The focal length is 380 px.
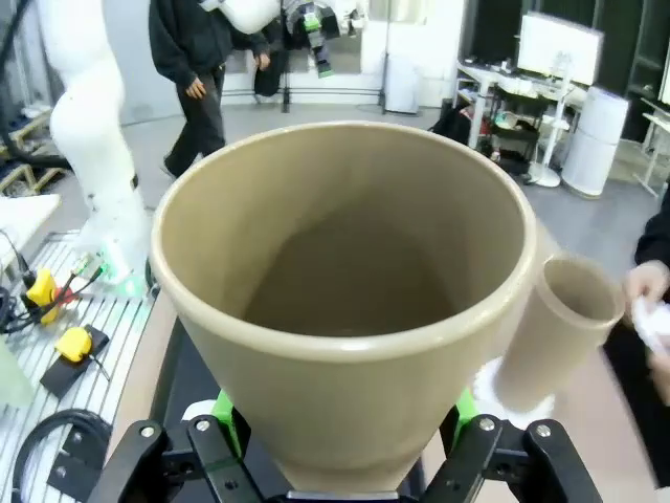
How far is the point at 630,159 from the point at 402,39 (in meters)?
2.947

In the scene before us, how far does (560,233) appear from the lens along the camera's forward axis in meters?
2.098

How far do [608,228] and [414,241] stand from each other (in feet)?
9.185

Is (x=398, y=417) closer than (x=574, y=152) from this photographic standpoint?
Yes

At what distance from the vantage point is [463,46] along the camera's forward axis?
3.331 m

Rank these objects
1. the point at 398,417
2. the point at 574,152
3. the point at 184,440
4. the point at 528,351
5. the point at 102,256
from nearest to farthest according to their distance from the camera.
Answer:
the point at 398,417, the point at 184,440, the point at 528,351, the point at 102,256, the point at 574,152

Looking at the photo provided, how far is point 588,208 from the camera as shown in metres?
2.368

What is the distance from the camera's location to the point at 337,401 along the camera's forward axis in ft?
0.209

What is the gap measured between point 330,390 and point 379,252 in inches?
2.89

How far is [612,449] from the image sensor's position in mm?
307

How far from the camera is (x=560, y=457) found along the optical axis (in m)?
0.076

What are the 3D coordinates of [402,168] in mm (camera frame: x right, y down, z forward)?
(20, -27, 108)

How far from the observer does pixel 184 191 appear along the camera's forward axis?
8.8 cm

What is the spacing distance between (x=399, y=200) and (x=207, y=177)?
0.057 metres

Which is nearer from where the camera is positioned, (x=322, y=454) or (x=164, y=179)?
(x=322, y=454)

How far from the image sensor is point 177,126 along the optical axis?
3328mm

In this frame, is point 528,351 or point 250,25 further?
point 250,25

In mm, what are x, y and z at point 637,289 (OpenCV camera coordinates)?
(395, 37, 383)

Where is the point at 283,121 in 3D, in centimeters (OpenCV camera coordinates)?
(-49.8, -131.8, 336.4)

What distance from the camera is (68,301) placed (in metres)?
0.612

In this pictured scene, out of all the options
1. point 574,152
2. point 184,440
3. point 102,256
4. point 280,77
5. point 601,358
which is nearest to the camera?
point 184,440

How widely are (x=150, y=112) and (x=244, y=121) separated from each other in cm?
116.7

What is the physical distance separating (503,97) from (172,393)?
8.705ft
